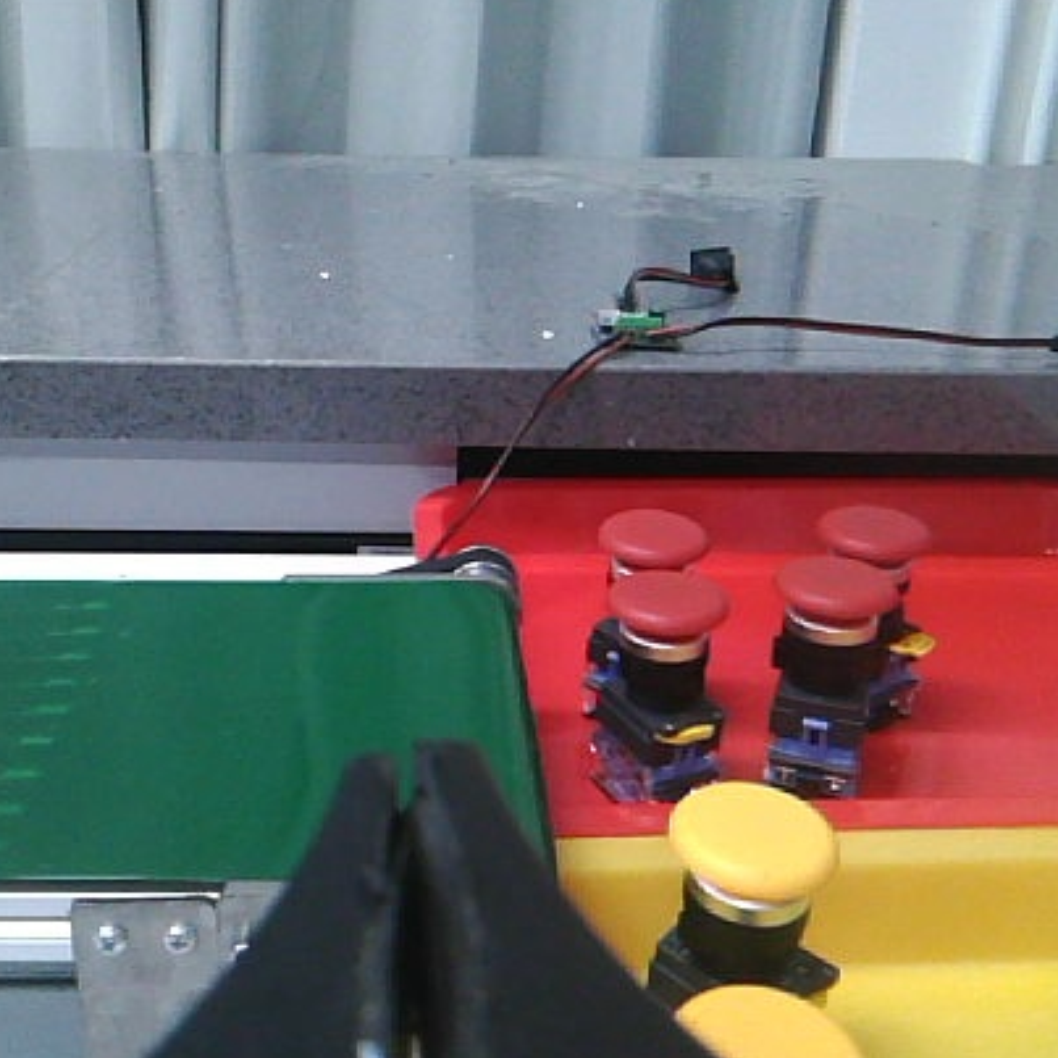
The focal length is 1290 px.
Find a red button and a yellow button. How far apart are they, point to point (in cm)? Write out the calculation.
Red button: at (655, 605), depth ≈ 40.0 cm
Yellow button: at (788, 1051), depth ≈ 24.1 cm
Gap across the image ≈ 6.9 cm
Depth gap = 40.0 - 24.1 = 15.9 cm
Total distance = √(gap across the image² + depth gap²) = √(6.9² + 15.9²) = 17.3 cm
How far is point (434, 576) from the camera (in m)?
0.432
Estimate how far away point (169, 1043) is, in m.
0.071
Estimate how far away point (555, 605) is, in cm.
56.2
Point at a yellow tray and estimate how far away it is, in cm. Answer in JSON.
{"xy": [1004, 988], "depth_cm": 35.6}
